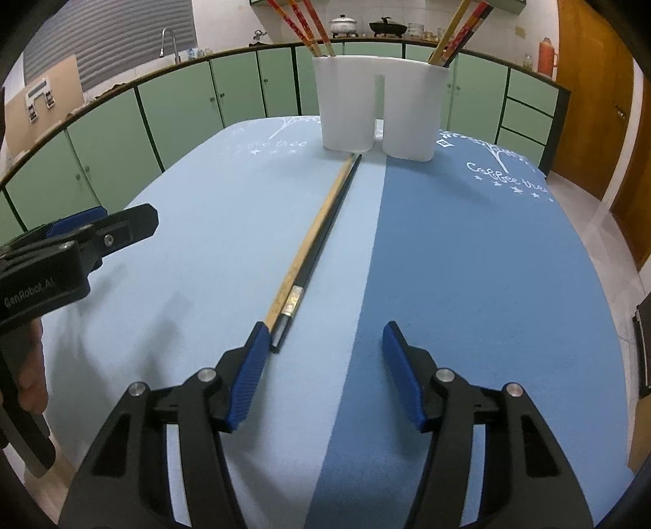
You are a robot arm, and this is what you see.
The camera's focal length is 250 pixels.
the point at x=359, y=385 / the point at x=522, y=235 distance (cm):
19.6
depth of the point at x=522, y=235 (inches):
6.9
